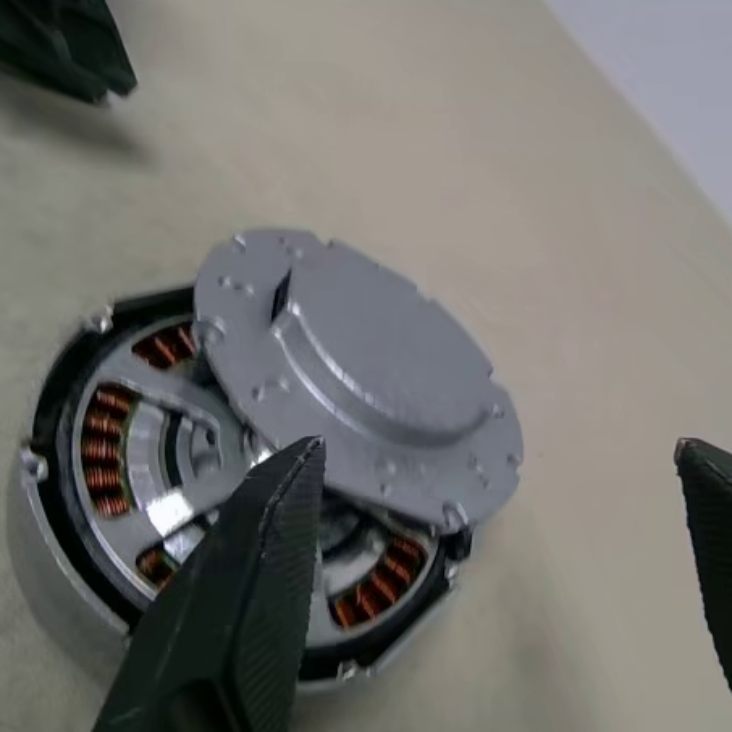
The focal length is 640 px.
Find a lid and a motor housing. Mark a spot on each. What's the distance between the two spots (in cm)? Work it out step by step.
Lid: pixel (349, 359), depth ≈ 13.8 cm
Motor housing: pixel (76, 538), depth ≈ 11.3 cm
Difference in the image plane ≈ 5.6 cm
Depth difference = 13.8 − 11.3 = 2.5 cm
Distance = √(difference in the image plane² + depth difference²) = √(5.6² + 2.5²) = 6.1 cm
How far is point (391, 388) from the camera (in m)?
0.14
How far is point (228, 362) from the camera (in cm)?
13.0
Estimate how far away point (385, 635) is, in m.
0.13
